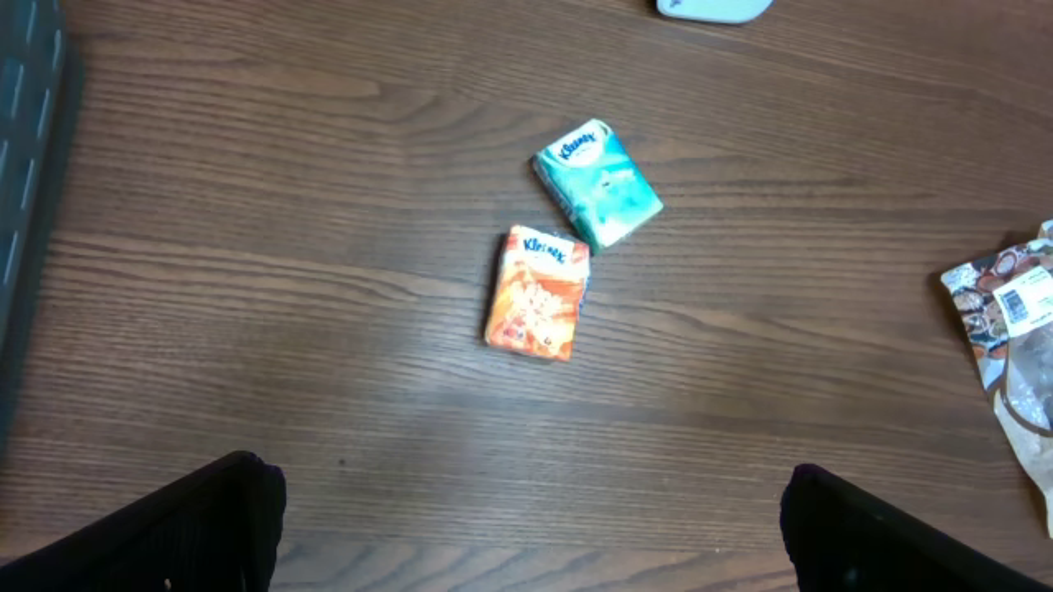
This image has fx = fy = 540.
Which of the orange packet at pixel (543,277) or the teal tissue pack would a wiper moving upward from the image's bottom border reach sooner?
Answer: The orange packet.
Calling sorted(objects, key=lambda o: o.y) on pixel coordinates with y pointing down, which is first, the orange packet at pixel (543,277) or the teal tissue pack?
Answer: The teal tissue pack.
